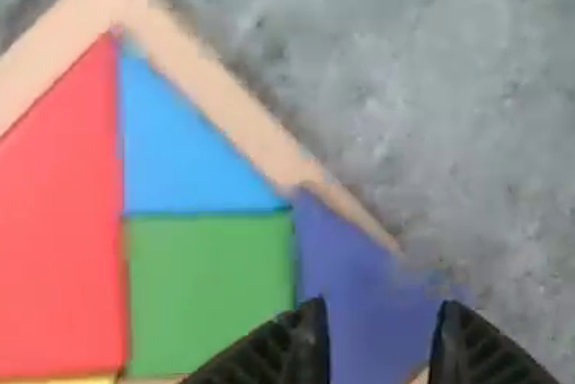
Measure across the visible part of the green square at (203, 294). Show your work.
Real size ≈ 3.5 cm
Edge pixels: (129, 296), (292, 293)
Size in the image = √((292 - 129)² + (296 - 293)²) = 163 px
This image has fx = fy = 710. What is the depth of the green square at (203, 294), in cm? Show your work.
Distance = focal length × real size / size in the image = 710 × 3.5 / 163 = 15.2 cm
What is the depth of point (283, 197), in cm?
15.9
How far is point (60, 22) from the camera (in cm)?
14.1
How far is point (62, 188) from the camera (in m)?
0.145
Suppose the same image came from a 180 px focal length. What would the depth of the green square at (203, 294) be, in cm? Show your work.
Distance = focal length × real size / size in the image = 180 × 3.5 / 163 = 3.9 cm
